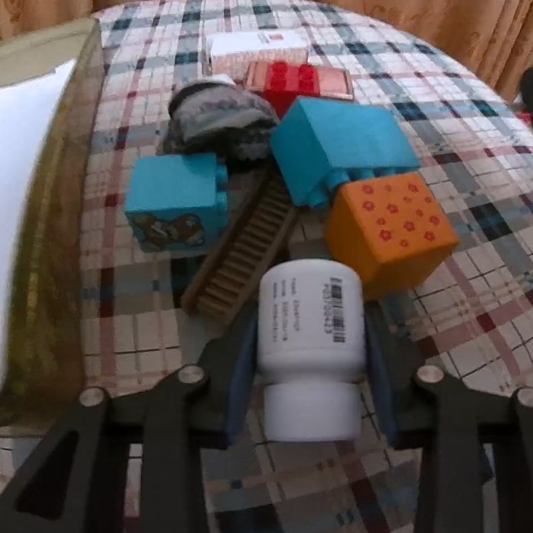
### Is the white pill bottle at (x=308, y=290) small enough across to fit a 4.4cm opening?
yes

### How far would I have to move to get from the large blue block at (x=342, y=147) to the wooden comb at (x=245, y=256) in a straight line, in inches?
Estimated: 2in.

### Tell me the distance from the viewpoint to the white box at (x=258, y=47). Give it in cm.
Looks like 23cm.

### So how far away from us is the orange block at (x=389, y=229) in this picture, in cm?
12cm.

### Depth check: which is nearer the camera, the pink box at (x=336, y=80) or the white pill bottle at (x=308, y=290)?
I'd say the white pill bottle.

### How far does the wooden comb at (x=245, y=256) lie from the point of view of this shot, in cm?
That's 14cm.

